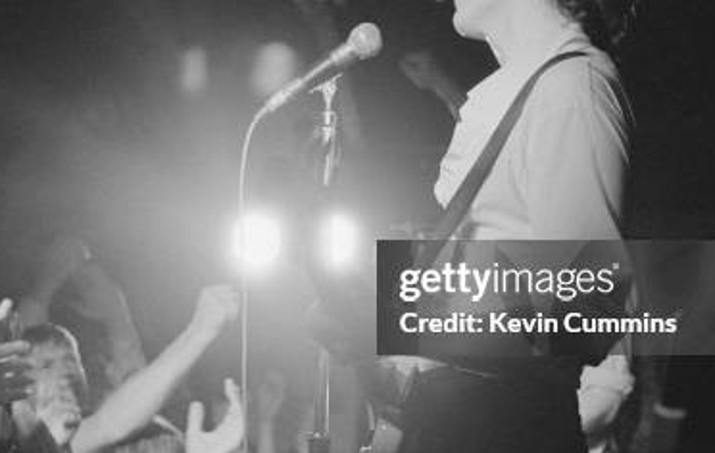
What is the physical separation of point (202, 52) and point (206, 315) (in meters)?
1.10

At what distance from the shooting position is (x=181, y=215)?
457 centimetres

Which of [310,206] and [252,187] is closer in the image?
[310,206]

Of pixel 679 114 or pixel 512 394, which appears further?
pixel 679 114

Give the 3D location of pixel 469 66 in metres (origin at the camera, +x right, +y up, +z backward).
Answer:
(0.43, 0.62, -4.29)

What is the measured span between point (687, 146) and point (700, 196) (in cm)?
21

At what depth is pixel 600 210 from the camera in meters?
2.12

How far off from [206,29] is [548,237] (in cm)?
287

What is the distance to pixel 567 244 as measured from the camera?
214 cm

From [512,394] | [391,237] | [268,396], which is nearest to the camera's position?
[512,394]

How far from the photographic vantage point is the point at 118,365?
4122mm

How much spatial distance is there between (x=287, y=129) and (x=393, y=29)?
0.60m

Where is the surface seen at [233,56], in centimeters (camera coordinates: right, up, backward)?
(-52, 72, -467)

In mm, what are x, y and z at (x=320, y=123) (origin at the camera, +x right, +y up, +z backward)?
(-88, 241, -2600)

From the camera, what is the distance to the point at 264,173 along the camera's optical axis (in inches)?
169

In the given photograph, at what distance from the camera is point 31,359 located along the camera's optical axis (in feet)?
11.6

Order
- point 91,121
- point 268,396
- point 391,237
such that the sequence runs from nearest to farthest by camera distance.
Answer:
point 391,237 → point 91,121 → point 268,396

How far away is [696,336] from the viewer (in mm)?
3929

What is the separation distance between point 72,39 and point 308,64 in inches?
46.8

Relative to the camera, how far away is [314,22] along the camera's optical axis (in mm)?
4713

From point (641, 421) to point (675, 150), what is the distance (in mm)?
1162

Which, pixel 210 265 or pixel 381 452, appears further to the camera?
pixel 210 265

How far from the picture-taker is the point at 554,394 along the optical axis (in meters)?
2.07
